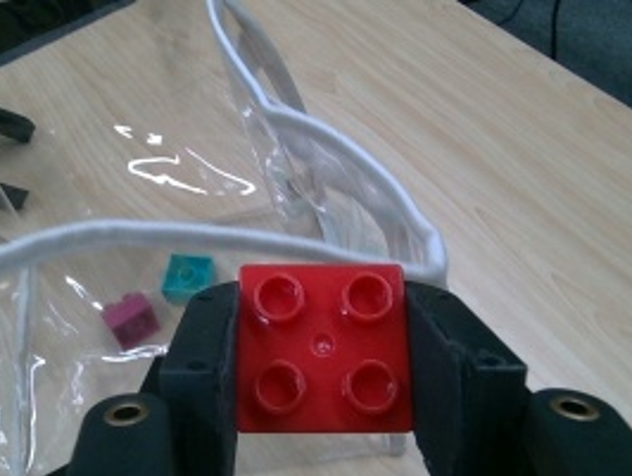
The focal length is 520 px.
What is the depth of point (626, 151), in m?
0.42
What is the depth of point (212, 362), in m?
0.07
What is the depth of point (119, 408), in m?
0.07
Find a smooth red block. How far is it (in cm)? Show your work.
Location: (321, 343)
Endpoints: (324, 267), (324, 431)
Apparent span = 431 - 267 = 164 px
Actual span: about 3.2 cm
Depth = focal length * actual span / apparent span = 520 * 3.2 / 164 = 10.1 cm
